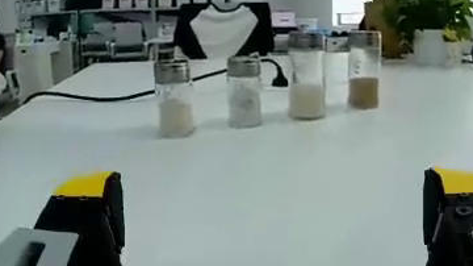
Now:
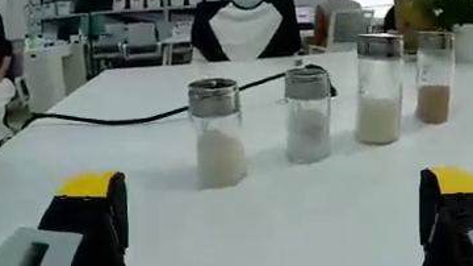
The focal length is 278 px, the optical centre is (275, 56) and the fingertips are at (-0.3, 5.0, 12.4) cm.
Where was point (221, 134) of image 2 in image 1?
[178, 102]
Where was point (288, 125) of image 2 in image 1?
[230, 100]
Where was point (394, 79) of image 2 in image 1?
[319, 68]
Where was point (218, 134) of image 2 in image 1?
[176, 102]
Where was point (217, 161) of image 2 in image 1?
[174, 122]
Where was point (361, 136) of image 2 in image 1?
[293, 112]
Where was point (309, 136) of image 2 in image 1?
[245, 108]
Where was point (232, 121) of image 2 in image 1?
[186, 89]
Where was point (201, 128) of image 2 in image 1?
[163, 96]
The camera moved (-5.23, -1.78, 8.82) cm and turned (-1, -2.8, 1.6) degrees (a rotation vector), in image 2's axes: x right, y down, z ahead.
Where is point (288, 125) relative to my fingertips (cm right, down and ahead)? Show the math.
In image 1: (230, 100)
Lens distortion: small
Corrected for the turn = (230, 100) rotated by (1, 2.8, -1.6) degrees = (245, 96)
Shift in x = 245 − 288 = -43 px
Pixels from centre = 245 − 275 = -30 px
Depth = (focal length × move right − pixels from centre × move ahead) / shift = (278 × (-5.23) − (-30) × 8.82) / (-43) = (-1453.94 − (-264.6)) / (-43) = -1189.34 / (-43) = 27.7 cm
Right of the camera ≈ 1.3 cm
Down from the camera ≈ 7.1 cm
Offset = (right, down, depth) − fingertips = (1.3, 7.1, 27.7) − (-0.3, 5.0, 12.4) = (1.6, 2.1, 15.3) cm
Between the fingers? no
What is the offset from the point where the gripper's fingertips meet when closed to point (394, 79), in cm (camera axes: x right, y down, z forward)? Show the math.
In image 1: (319, 68)
Lens distortion: too large to triangulate
Depth ≈ 28.0 cm
Right of the camera ≈ 12.8 cm
Down from the camera ≈ 2.5 cm
Offset = (right, down, depth) − fingertips = (12.8, 2.5, 28.0) − (-0.3, 5.0, 12.4) = (13.1, -2.5, 15.6) cm
Between the fingers? no
